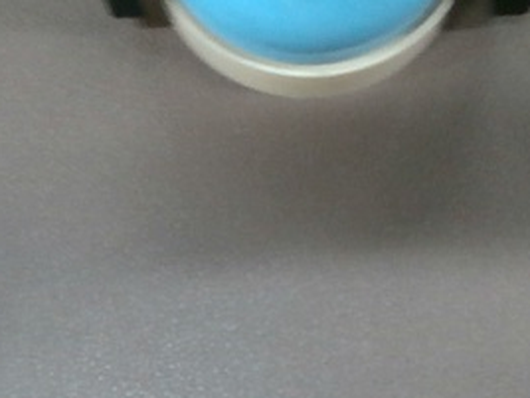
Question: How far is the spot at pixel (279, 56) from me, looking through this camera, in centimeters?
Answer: 14.0

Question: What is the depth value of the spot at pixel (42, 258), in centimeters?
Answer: 15.3

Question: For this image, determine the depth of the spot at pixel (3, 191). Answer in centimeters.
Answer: 15.5

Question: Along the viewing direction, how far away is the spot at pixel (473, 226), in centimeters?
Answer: 15.2

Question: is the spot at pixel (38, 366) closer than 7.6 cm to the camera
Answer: no

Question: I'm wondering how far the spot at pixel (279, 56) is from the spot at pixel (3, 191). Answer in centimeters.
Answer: 6.2

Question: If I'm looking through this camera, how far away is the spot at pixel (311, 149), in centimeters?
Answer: 15.5

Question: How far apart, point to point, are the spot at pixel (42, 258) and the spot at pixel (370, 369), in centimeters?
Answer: 6.9

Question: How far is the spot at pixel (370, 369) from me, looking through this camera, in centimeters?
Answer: 14.8

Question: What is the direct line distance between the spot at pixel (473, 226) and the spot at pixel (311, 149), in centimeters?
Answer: 3.6

